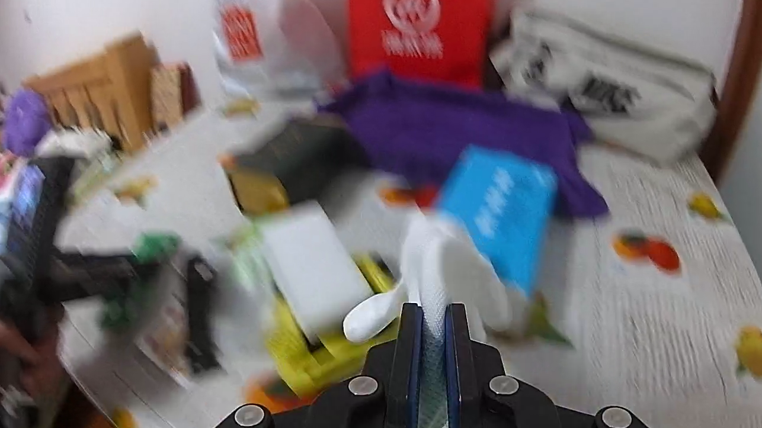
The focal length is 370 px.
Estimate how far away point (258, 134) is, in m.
0.486
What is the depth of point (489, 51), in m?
0.546
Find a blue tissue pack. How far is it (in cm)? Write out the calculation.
Pixel: (502, 196)
Endpoints: (436, 205), (545, 231)
Span in the image = √((545 - 436)² + (231 - 205)²) = 112 px
True span ≈ 8.7 cm
Distance from the camera = focal length × true span / span in the image = 370 × 8.7 / 112 = 28.7 cm
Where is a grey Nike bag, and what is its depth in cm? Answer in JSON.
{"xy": [644, 100], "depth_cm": 44.1}
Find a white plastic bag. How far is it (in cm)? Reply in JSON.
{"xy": [275, 44], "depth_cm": 49.0}
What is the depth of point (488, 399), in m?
0.071
